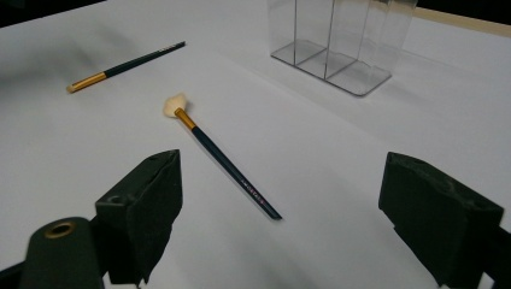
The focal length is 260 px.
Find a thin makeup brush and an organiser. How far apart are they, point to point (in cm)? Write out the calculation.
Thin makeup brush: pixel (175, 107), depth ≈ 24.5 cm
Organiser: pixel (338, 37), depth ≈ 22.6 cm
Offset in the image plane ≈ 15.7 cm
Depth offset = 24.5 - 22.6 = 1.9 cm
Distance = √(offset in the image plane² + depth offset²) = √(15.7² + 1.9²) = 15.8 cm
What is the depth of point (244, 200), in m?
0.18
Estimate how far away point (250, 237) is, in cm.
15.9
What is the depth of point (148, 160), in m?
0.09
